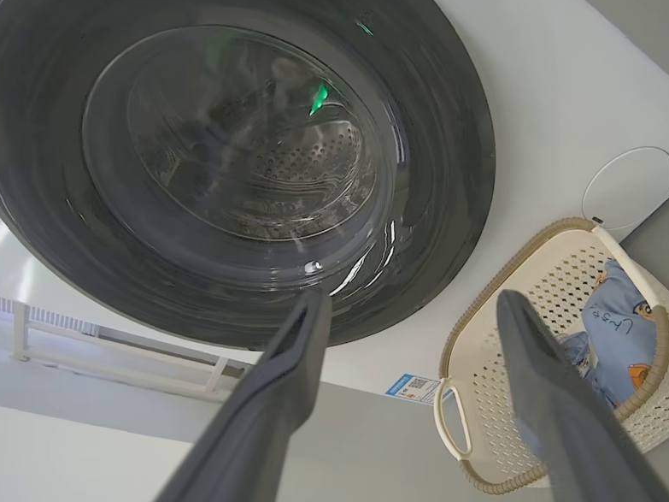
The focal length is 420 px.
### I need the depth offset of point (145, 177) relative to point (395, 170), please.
6.6 centimeters.

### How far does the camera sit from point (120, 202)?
46.9 centimeters.

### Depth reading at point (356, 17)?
30.6 centimeters.

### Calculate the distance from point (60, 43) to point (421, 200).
31.3 centimeters.

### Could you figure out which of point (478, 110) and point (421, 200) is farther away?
Point (421, 200).

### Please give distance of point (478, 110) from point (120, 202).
36.8 centimeters.

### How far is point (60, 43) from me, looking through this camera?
33.6 centimeters.

